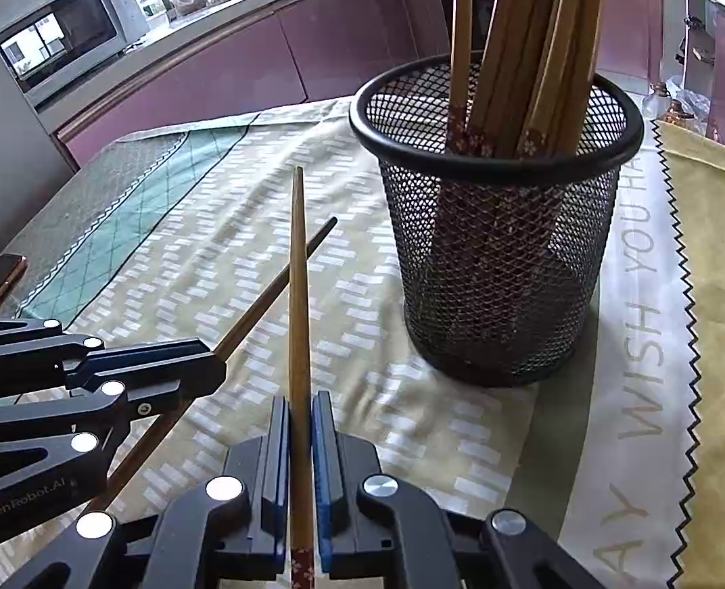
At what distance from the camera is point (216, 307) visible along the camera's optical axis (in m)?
0.21

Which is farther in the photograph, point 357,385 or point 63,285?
point 63,285

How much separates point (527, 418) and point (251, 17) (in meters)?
1.11

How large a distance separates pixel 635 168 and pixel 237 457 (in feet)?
0.87

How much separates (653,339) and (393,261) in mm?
130

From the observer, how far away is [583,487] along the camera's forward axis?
0.381 ft

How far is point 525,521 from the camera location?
0.07 m

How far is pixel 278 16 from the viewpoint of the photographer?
37.63 inches

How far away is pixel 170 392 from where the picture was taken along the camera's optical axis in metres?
0.13

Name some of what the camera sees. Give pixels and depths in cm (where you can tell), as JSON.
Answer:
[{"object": "paler tan wooden chopstick", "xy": [299, 299], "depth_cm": 14.2}, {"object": "round black wire-mesh holder", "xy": [497, 258]}]

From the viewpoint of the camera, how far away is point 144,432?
6.22 inches

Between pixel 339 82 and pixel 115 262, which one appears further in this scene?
pixel 339 82

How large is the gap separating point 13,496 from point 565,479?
163 mm

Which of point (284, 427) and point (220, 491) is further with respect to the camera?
point (284, 427)

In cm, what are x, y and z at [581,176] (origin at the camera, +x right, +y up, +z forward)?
(4.9, 2.5, 7.9)

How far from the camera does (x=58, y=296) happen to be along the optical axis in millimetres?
253

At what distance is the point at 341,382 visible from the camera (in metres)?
0.17

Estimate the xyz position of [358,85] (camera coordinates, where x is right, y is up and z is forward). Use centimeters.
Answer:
(0.7, 78.1, 142.1)
